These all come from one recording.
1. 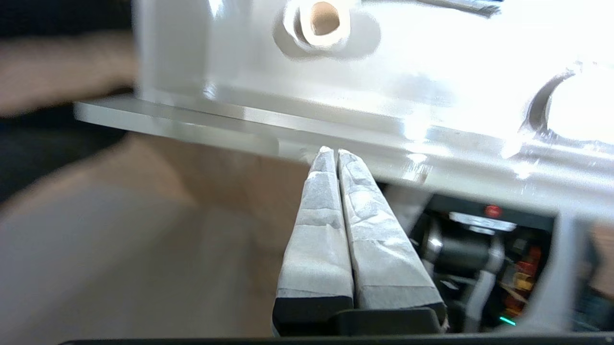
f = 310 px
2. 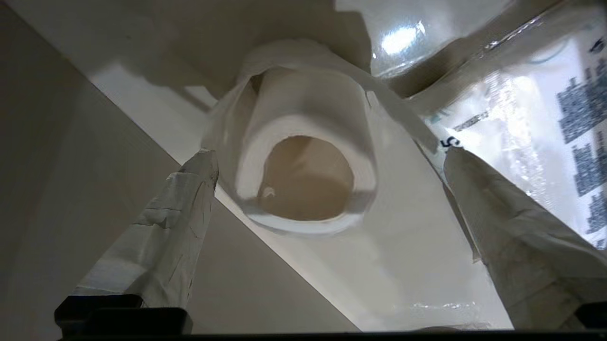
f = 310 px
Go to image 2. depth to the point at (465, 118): 6 inches
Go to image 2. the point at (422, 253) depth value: 12 inches
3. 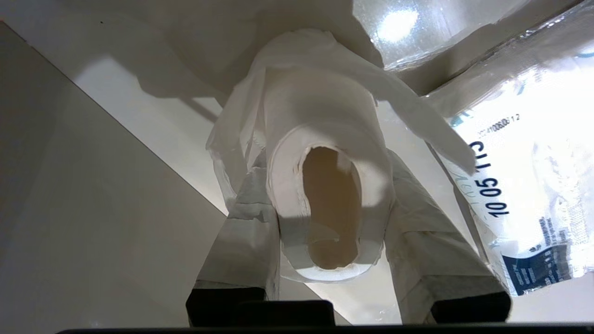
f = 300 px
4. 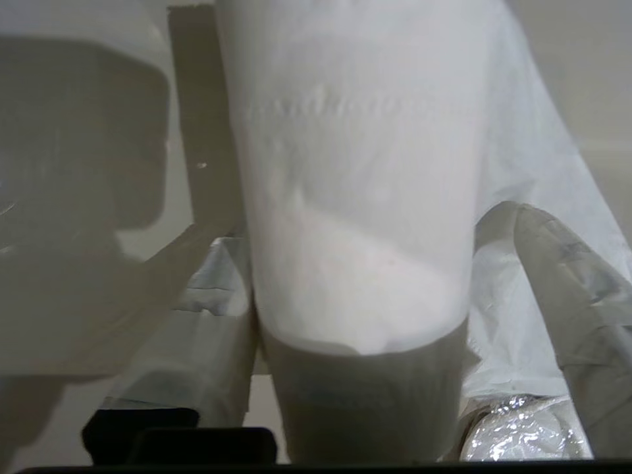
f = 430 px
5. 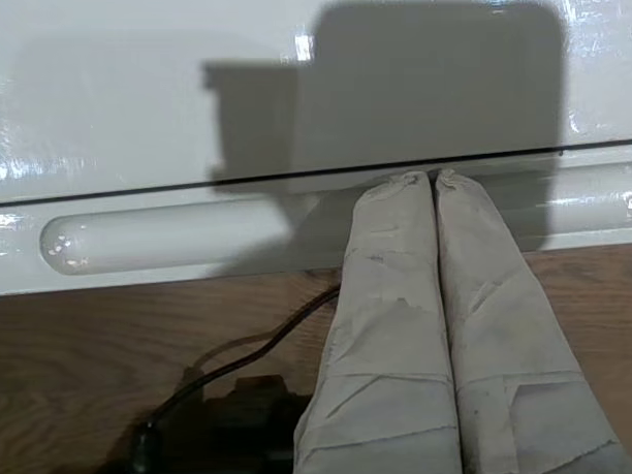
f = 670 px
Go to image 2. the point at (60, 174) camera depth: 9 inches
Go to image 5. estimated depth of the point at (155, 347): 32 inches
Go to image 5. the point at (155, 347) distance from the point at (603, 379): 20 inches
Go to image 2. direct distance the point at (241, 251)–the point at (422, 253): 7 inches
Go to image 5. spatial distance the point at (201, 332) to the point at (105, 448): 8 inches
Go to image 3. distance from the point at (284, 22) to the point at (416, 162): 5 inches
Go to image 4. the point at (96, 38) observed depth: 11 inches
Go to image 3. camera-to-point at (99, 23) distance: 6 inches
